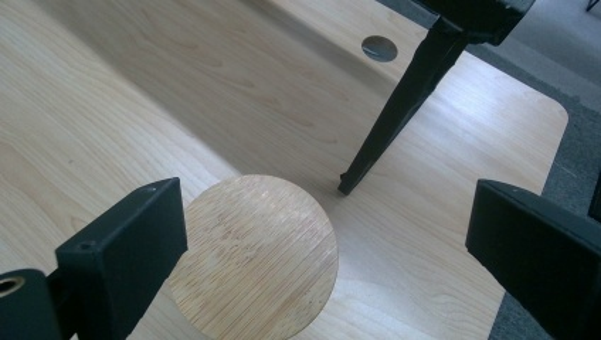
Q1. Please identify which of pixel 264,274 and pixel 391,31 is nearest the camera.
A1. Pixel 264,274.

Q2. Figure out whether pixel 214,82 or the round lid located at 258,251 is nearer the camera.
A2. The round lid located at 258,251.

Q3. Which sits in front relative to the camera, pixel 262,139 or pixel 200,306?
A3. Pixel 200,306.

Q4. How far does pixel 584,140 lie from the point of view of this shot? A rough figure will do. Spell it out.
A4. One hundred twenty-six centimetres.

